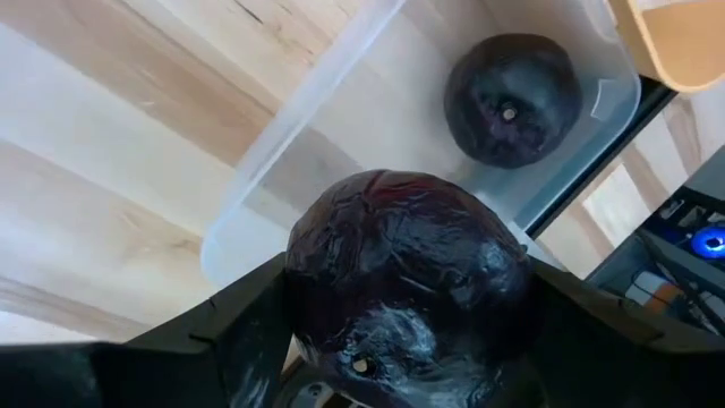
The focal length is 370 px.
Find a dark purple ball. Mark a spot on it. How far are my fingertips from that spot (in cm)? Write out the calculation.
Where the fingertips would meet: at (401, 269), depth ≈ 10.9 cm
Dark purple ball: at (403, 272), depth ≈ 7.6 cm
Forward = object depth - fingertip depth = 7.6 - 10.9 = -3.3 cm
Right of the fingertips ≈ -0.3 cm
Down from the fingertips ≈ -0.5 cm
Distance = √(forward² + right² + down²) = √((-3.3)² + (-0.3)² + (-0.5)²) = 3.4 cm
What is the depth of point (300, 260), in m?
0.086
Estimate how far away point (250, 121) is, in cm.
18.5
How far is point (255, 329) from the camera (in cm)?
7.5
